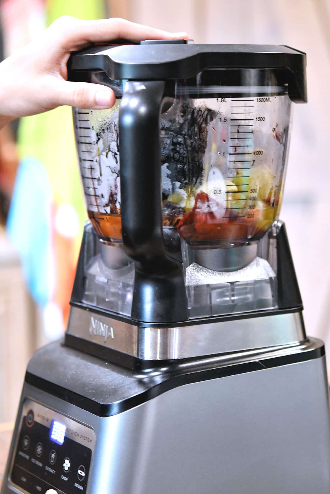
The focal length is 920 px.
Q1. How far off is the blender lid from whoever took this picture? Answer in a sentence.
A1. The blender lid sits 69.7 cm from the camera.

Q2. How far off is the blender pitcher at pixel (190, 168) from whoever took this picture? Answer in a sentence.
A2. The blender pitcher at pixel (190, 168) sits 76.3 cm from the camera.

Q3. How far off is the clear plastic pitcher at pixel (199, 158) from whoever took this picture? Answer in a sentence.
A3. The clear plastic pitcher at pixel (199, 158) sits 76.2 cm from the camera.

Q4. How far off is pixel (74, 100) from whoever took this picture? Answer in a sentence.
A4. Pixel (74, 100) sits 74.3 cm from the camera.

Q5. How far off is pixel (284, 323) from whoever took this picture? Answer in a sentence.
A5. Pixel (284, 323) sits 80.3 cm from the camera.

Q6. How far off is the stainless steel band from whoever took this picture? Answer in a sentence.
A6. The stainless steel band sits 75.5 cm from the camera.

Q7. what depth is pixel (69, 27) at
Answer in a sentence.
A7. The image puts pixel (69, 27) at a depth of 75.8 cm.

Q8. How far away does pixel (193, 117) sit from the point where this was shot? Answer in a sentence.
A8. The distance between the lens and pixel (193, 117) is 75.3 cm.

